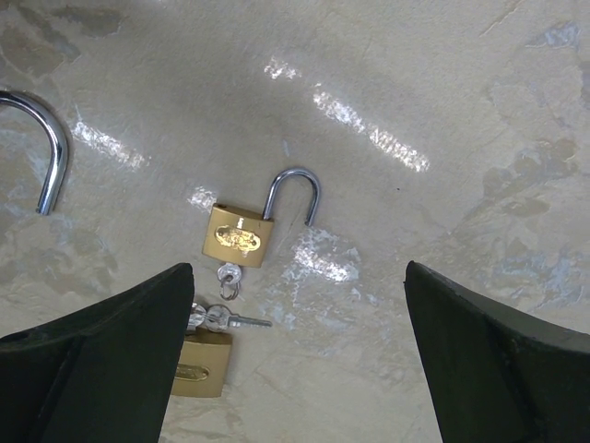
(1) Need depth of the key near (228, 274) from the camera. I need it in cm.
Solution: 22.9
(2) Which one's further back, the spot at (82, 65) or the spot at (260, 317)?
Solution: spot at (260, 317)
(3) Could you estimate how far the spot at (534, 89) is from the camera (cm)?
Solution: 20.3
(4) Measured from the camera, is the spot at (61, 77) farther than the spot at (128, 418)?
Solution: Yes.
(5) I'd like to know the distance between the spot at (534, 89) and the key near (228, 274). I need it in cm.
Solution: 21.0
